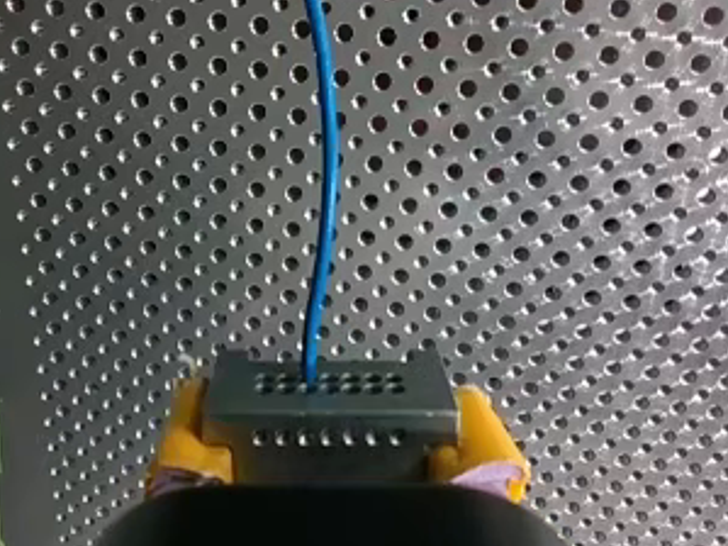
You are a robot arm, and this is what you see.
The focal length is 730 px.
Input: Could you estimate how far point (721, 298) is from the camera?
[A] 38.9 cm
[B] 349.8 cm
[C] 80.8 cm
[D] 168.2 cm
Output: [A]
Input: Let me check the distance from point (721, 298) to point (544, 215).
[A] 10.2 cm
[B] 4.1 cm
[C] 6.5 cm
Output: [A]
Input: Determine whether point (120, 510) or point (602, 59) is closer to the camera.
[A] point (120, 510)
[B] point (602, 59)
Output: [B]
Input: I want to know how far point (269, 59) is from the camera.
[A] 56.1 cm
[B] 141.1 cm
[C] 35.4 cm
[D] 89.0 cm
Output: [C]
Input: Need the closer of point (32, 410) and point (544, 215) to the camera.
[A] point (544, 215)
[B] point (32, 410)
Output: [A]
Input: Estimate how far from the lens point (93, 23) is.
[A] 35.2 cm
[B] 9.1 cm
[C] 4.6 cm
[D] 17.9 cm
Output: [A]
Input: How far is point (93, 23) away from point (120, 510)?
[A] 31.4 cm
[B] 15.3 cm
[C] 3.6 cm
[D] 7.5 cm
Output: [A]
